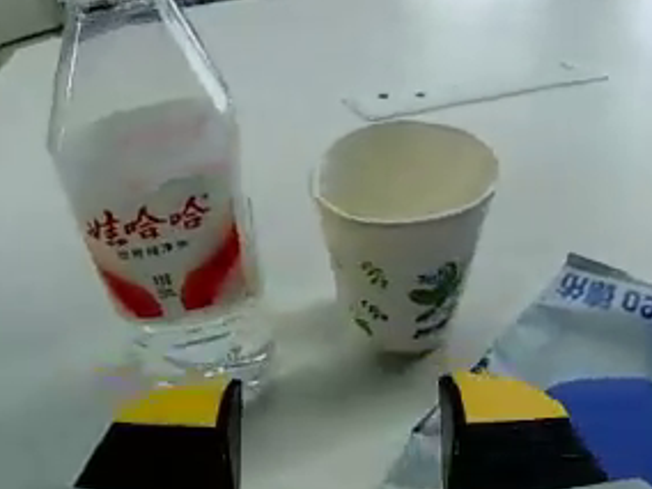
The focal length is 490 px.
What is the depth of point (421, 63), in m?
0.506
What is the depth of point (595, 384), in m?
0.158
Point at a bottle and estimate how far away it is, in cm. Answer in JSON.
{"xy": [143, 125], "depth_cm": 11.4}
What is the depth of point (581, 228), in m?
0.260
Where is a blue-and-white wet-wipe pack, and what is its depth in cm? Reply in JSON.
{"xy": [632, 354], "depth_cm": 17.0}
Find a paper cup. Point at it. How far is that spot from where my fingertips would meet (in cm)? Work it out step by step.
Where the fingertips would meet: pixel (315, 363), depth ≈ 12.4 cm
Paper cup: pixel (402, 189), depth ≈ 20.5 cm
Forward = object depth − fingertip depth = 20.5 − 12.4 = 8.1 cm
Right of the fingertips ≈ 3.6 cm
Down from the fingertips ≈ -4.5 cm
Distance = √(forward² + right² + down²) = √(8.1² + 3.6² + (-4.5)²) = 9.9 cm
